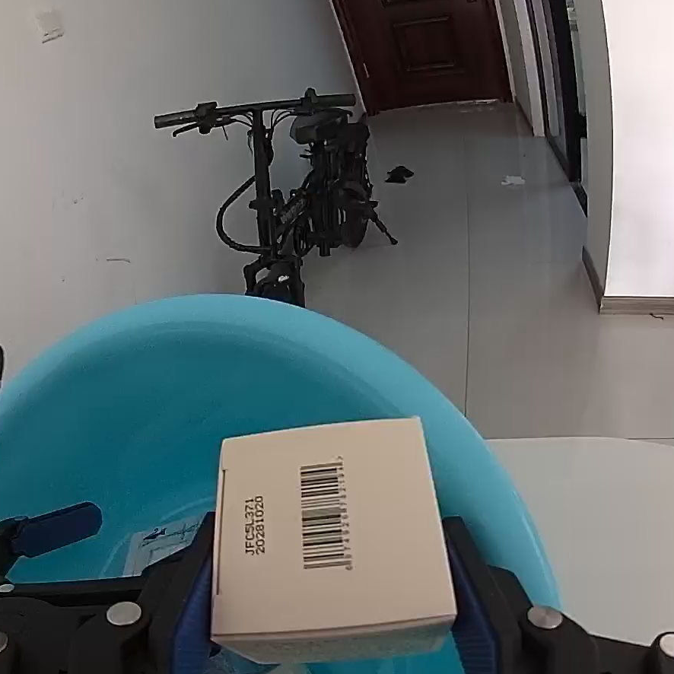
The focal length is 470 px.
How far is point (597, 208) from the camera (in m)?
1.189
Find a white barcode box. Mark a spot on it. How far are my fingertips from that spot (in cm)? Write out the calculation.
Where the fingertips would meet: pixel (333, 534), depth: about 12.9 cm
White barcode box: pixel (329, 548), depth: about 9.3 cm
Ahead = object depth - fingertip depth = 9.3 - 12.9 = -3.6 cm
Right of the fingertips: about -0.1 cm
Down from the fingertips: about -0.7 cm
Distance = sqrt(ahead^2 + right^2 + down^2) = sqrt((-3.6)^2 + (-0.1)^2 + (-0.7)^2) = 3.7 cm
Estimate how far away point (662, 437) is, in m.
0.992
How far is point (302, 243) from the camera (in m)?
1.574
